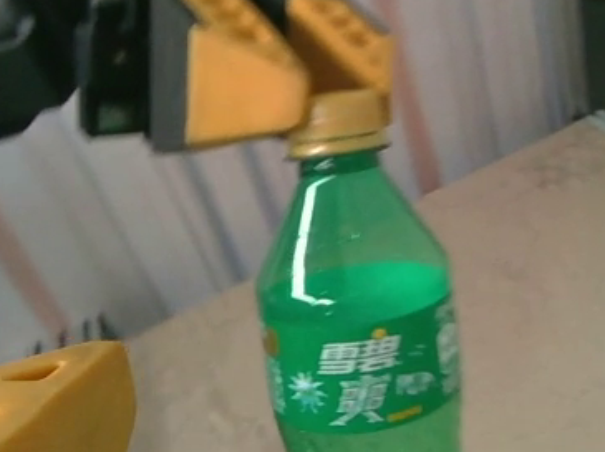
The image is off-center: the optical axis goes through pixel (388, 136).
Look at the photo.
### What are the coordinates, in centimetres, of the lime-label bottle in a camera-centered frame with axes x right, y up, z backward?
[-1.0, -4.2, -18.4]

